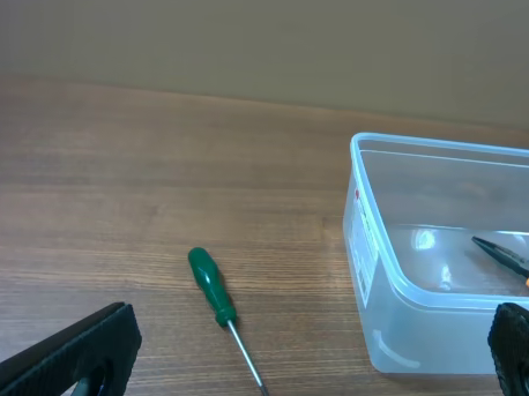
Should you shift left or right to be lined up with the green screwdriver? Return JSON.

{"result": "left"}

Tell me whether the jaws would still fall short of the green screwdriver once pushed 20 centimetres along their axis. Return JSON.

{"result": false}

